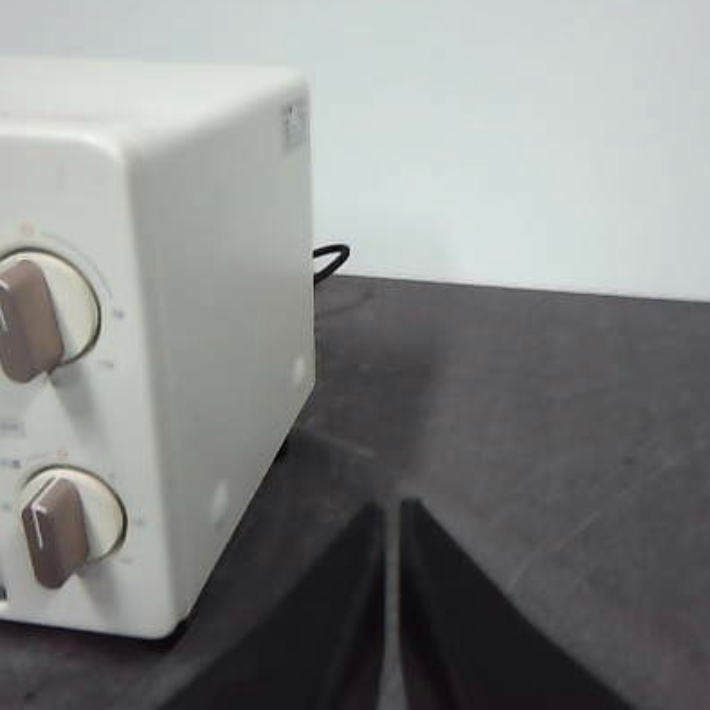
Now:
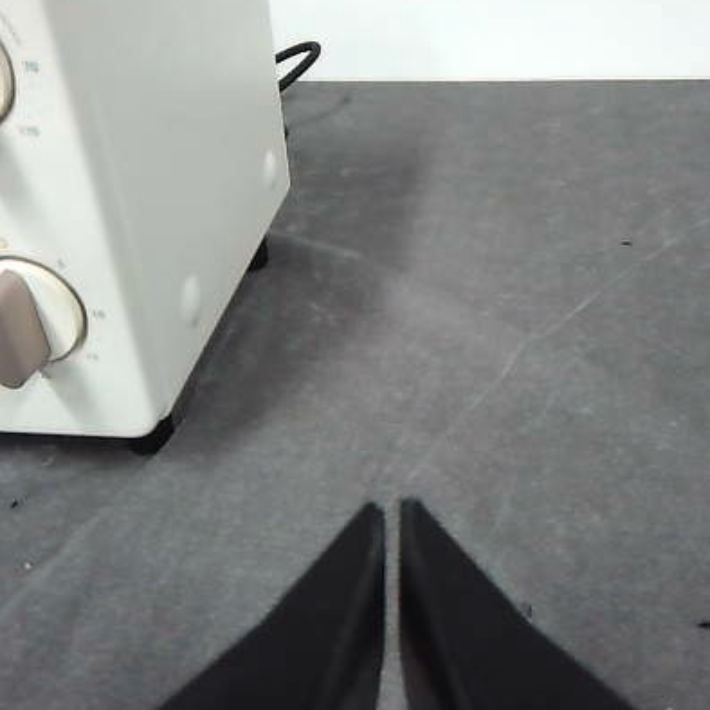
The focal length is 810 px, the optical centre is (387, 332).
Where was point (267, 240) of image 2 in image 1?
[289, 436]
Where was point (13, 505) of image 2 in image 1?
[27, 696]
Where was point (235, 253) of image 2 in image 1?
[260, 453]
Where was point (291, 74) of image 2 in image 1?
[323, 272]
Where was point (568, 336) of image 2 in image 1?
[571, 555]
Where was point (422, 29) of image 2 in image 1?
[443, 237]
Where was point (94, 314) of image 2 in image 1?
[134, 522]
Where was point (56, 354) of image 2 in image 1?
[93, 555]
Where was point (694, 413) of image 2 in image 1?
[691, 648]
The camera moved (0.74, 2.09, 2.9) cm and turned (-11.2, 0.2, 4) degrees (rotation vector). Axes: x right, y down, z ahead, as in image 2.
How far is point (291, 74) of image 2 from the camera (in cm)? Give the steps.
In image 1: (323, 272)
Lens distortion: small
Without the rotation = (323, 272) rotated by (11.2, -0.2, -4) degrees = (308, 113)
Parallax in y = 113 - 74 = 39 px
Pixels from centre = 113 - 332 = -219 px
Depth = (focal length * move down - pixels from centre * move ahead) / parallax = (810 * 2.09 - (-219) * 2.9) / 39 = (1692.9 - (-635.1)) / 39 = 2328 / 39 = 59.7 cm
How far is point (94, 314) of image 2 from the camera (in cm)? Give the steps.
In image 1: (134, 522)
Lens distortion: small
Without the rotation = (134, 522) rotated by (11.2, -0.2, -4) degrees = (146, 377)
Parallax in y = 377 - 314 = 63 px
Pixels from centre = 377 - 332 = 45 px
Depth = (focal length * move down - pixels from centre * move ahead) / parallax = (810 * 2.09 - 45 * 2.9) / 63 = (1692.9 - 130.5) / 63 = 1562.4 / 63 = 24.8 cm
